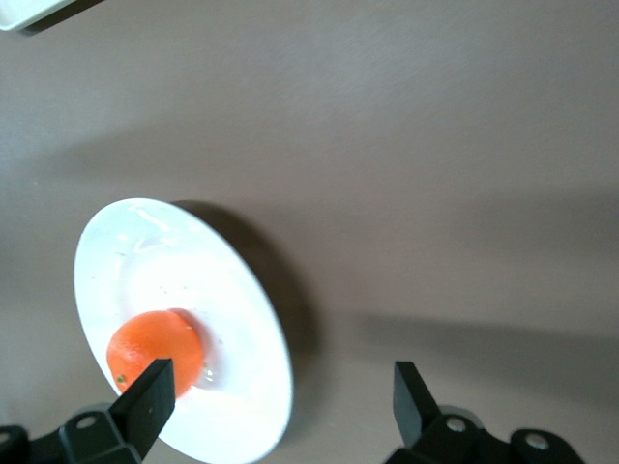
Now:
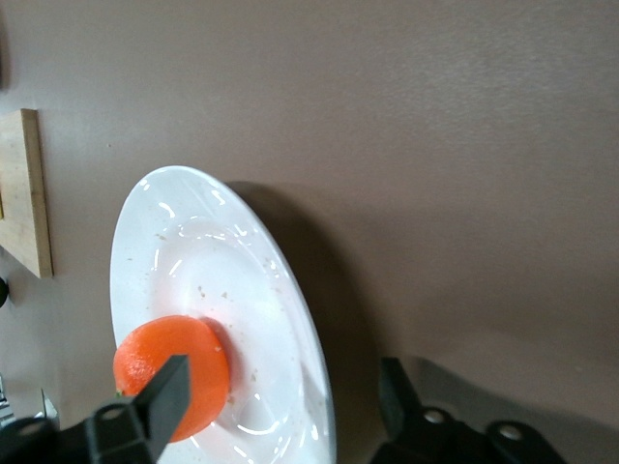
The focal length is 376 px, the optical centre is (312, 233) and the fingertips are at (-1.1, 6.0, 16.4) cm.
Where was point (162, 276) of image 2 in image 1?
[126, 285]
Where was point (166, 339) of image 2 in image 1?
[148, 328]
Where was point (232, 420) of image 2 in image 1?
[207, 379]
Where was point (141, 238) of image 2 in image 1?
[102, 259]
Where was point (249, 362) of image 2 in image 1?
[214, 331]
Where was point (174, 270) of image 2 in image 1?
[136, 277]
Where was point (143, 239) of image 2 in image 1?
[104, 259]
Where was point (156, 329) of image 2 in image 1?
[137, 323]
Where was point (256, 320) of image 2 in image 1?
[219, 301]
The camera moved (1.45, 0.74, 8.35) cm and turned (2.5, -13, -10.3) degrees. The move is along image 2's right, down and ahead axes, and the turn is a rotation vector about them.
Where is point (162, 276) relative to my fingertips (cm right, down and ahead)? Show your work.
Match in image 1: (126, 285)
Lens distortion: small
With the camera's turn undone = (126, 285) rotated by (-2.5, 13, 10.3) degrees = (215, 273)
Disparity in x = 215 − 162 = 53 px
Pixels from centre = 215 − 312 = -97 px
Depth = (focal length × move right − pixels from centre × move ahead) / disparity = (376 × 1.45 − (-97) × 8.35) / 53 = (545.2 − (-809.95)) / 53 = 1355.15 / 53 = 25.6 cm
Right of the camera = (x − centre x) × depth / focal length = (162 − 312) × 25.6 / 376 = -10.2 cm
Down from the camera = (y − centre y) × depth / focal length = (276 − 233) × 25.6 / 376 = 2.9 cm
Offset = (right, down, depth) − fingertips = (-10.2, 2.9, 25.6) − (-1.1, 6.0, 16.4) = (-9.1, -3.1, 9.2) cm
Between the fingers? no
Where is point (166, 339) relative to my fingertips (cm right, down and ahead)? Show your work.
Match in image 1: (148, 328)
Lens distortion: small
With the camera's turn undone = (148, 328) rotated by (-2.5, 13, 10.3) degrees = (226, 316)
Disparity in x = 226 − 166 = 60 px
Pixels from centre = 226 − 312 = -86 px
Depth = (focal length × move right − pixels from centre × move ahead) / disparity = (376 × 1.45 − (-86) × 8.35) / 60 = (545.2 − (-718.1)) / 60 = 1263.3 / 60 = 21.1 cm
Right of the camera = (x − centre x) × depth / focal length = (166 − 312) × 21.1 / 376 = -8.2 cm
Down from the camera = (y − centre y) × depth / focal length = (339 − 233) × 21.1 / 376 = 5.9 cm
Offset = (right, down, depth) − fingertips = (-8.2, 5.9, 21.1) − (-1.1, 6.0, 16.4) = (-7.1, -0.1, 4.7) cm
Between the fingers? no
